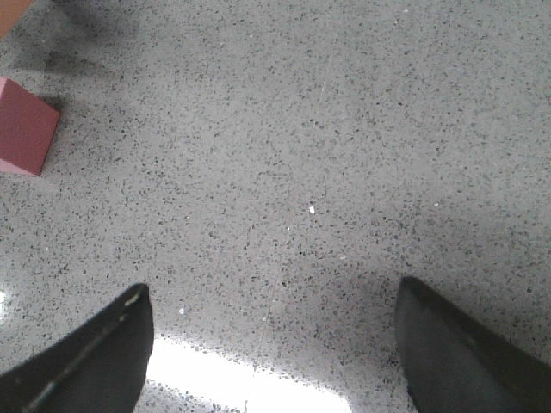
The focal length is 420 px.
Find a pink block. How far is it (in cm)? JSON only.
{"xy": [27, 120], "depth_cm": 33.9}
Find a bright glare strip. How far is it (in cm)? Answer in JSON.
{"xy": [201, 373], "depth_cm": 28.5}
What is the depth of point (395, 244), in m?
0.28
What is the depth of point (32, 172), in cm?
35.1
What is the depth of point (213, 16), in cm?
37.3
